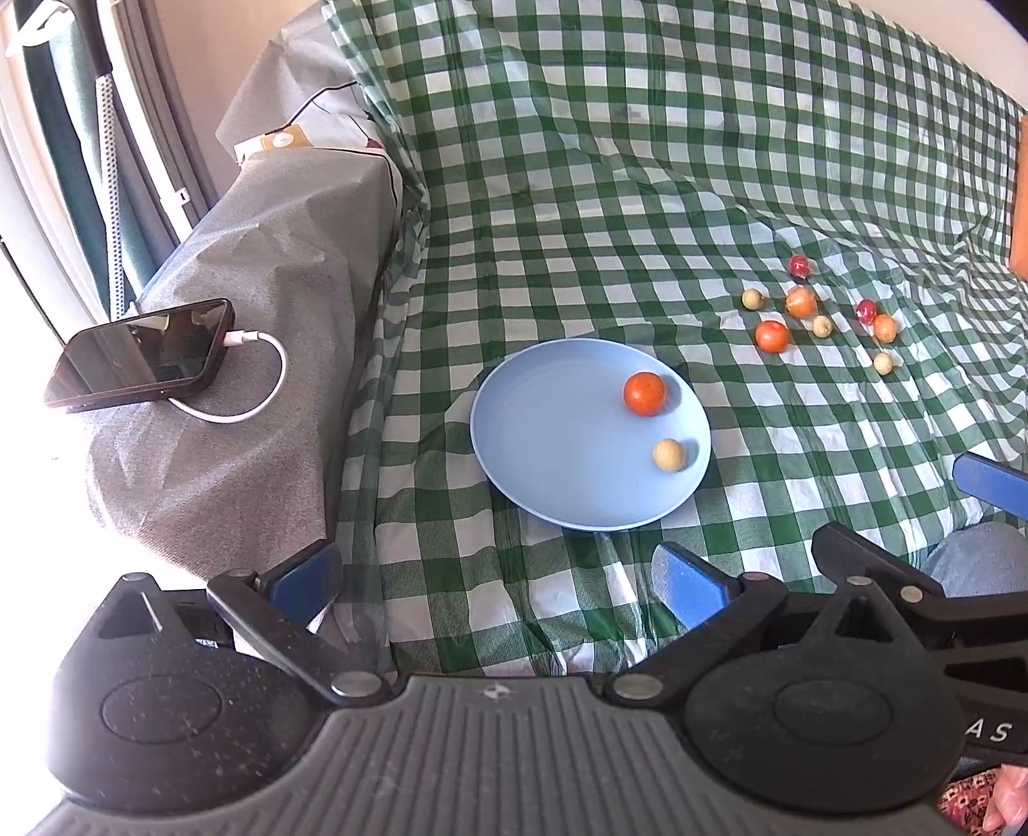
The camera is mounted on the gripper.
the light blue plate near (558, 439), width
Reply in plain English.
Probably around 198 millimeters.

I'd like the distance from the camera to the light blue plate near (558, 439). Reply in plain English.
395 millimeters, roughly.

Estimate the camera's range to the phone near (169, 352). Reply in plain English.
It's roughly 248 millimeters from the lens.

